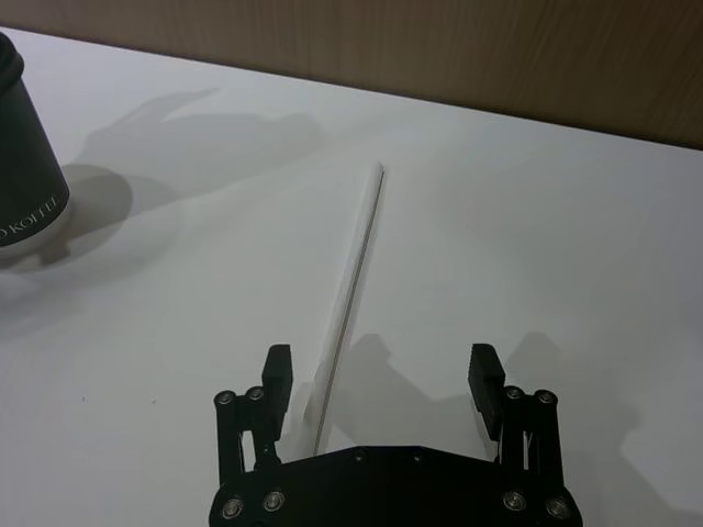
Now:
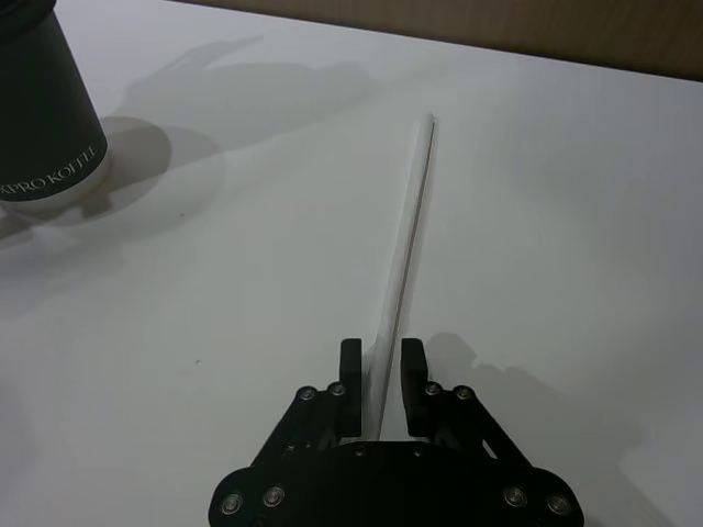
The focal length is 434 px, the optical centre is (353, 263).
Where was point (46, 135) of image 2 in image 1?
[8, 189]
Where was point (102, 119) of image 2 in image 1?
[64, 169]
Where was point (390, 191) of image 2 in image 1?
[339, 236]
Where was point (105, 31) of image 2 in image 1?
[68, 79]
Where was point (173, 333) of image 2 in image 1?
[131, 376]
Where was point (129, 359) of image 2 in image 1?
[87, 403]
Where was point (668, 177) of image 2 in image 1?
[586, 219]
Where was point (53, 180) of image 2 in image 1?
[14, 230]
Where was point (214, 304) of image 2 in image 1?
[172, 347]
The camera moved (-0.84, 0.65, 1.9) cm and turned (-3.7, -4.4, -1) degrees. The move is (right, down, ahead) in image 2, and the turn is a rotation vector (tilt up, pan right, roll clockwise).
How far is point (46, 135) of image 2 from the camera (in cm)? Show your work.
Same point in image 1: (8, 189)
Lens distortion: small
Corrected for the turn = (8, 189) rotated by (3.7, 4.4, 1) degrees = (57, 159)
Disparity in y = 159 - 135 = 24 px
Pixels from centre = 159 - 263 = -104 px
Depth = (focal length * move down - pixels from centre * move ahead) / disparity = (434 * 0.65 - (-104) * 1.9) / 24 = (282.1 - (-197.6)) / 24 = 479.7 / 24 = 20.0 cm
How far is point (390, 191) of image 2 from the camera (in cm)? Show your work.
Same point in image 1: (339, 236)
Lens distortion: small
Corrected for the turn = (339, 236) rotated by (3.7, 4.4, 1) degrees = (373, 208)
Disparity in x = 373 - 390 = -17 px
Pixels from centre = 373 - 353 = 20 px
Depth = (focal length * move right - pixels from centre * move ahead) / disparity = (434 * (-0.84) - 20 * 1.9) / (-17) = (-364.56 - 38) / (-17) = -402.56 / (-17) = 23.7 cm
